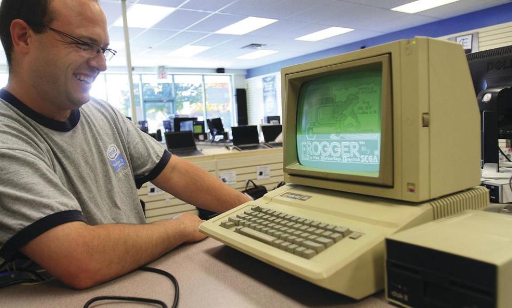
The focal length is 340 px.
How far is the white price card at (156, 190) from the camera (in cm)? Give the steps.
Endpoints: (147, 193), (165, 193)
True size ≈ 12.9 cm
Size in the image = 165 − 147 = 18 px
Depth = focal length × true size / size in the image = 340 × 12.9 / 18 = 243.7 cm
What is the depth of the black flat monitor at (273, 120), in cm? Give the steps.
Endpoints: (264, 120), (280, 119)
True size ≈ 33.1 cm
Size in the image = √((280 − 264)² + (120 − 119)²) = 16 px
Depth = focal length × true size / size in the image = 340 × 33.1 / 16 = 703.4 cm
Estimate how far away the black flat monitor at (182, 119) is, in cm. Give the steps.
Endpoints: (172, 120), (197, 120)
True size ≈ 39.1 cm
Size in the image = 197 − 172 = 25 px
Depth = focal length × true size / size in the image = 340 × 39.1 / 25 = 531.8 cm
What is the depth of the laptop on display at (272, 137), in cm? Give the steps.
Endpoints: (271, 124), (271, 147)
True size ≈ 24.4 cm
Size in the image = 147 − 124 = 23 px
Depth = focal length × true size / size in the image = 340 × 24.4 / 23 = 360.7 cm
